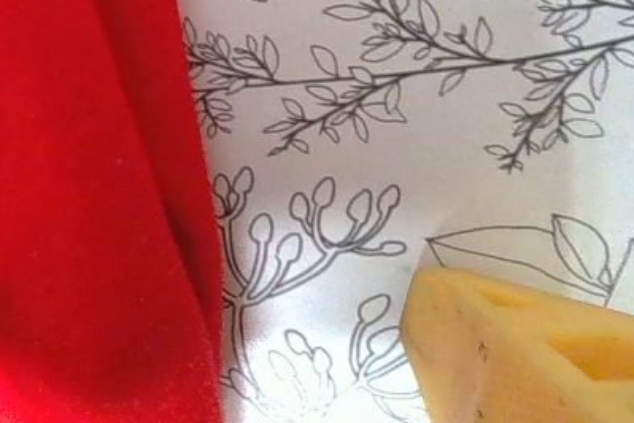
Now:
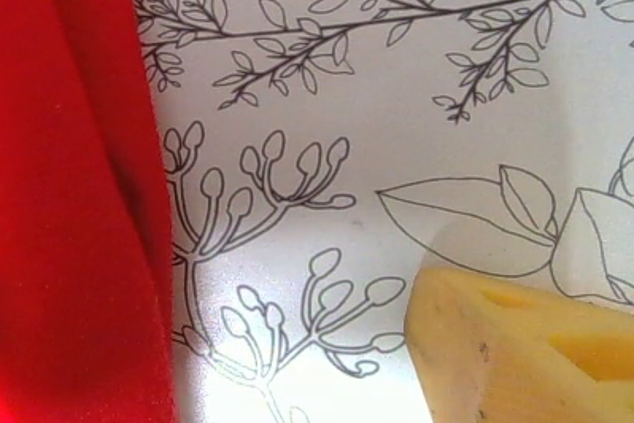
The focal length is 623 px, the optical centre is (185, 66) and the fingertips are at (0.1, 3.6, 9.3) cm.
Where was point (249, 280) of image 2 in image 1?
[297, 325]
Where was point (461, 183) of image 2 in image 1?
[513, 232]
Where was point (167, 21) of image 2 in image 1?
[217, 68]
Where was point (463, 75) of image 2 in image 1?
[516, 125]
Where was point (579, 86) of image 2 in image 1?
out of view
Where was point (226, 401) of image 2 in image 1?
out of view
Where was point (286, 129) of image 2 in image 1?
[337, 176]
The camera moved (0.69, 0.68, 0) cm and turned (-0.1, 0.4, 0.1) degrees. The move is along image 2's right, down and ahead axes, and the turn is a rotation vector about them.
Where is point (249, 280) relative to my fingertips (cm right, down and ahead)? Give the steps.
Match in image 1: (297, 325)
Lens distortion: small
Without the rotation = (297, 325) rotated by (0.1, -0.4, -0.1) degrees = (293, 323)
Shift in x = 293 - 249 = 44 px
Pixels from centre = 293 - 185 = 108 px
Depth = (focal length · move right - pixels from centre · move ahead) / shift = (623 · 0.69 - 108 · 0) / 44 = (429.87 - 0) / 44 = 429.87 / 44 = 9.8 cm
Right of the camera = (x - centre x) · depth / focal length = (249 - 185) · 9.8 / 623 = 1.0 cm
Down from the camera = (y - centre y) · depth / focal length = (280 - 66) · 9.8 / 623 = 3.4 cm
From the fingertips = (right, down, depth) - fingertips = (1.0, 3.4, 9.8) - (0.1, 3.6, 9.3) = (0.9, -0.2, 0.5) cm
Between the fingers? yes
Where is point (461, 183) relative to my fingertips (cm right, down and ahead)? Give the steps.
Match in image 1: (513, 232)
Lens distortion: small
Without the rotation = (513, 232) rotated by (0.1, -0.4, -0.1) degrees = (508, 230)
Shift in x = 508 - 461 = 47 px
Pixels from centre = 508 - 185 = 323 px
Depth = (focal length · move right - pixels from centre · move ahead) / shift = (623 · 0.69 - 323 · 0) / 47 = (429.87 - 0) / 47 = 429.87 / 47 = 9.1 cm
Right of the camera = (x - centre x) · depth / focal length = (461 - 185) · 9.1 / 623 = 4.0 cm
Down from the camera = (y - centre y) · depth / focal length = (183 - 66) · 9.1 / 623 = 1.7 cm
From the fingertips = (right, down, depth) - fingertips = (4.0, 1.7, 9.1) - (0.1, 3.6, 9.3) = (3.9, -1.9, -0.2) cm
Between the fingers? maybe
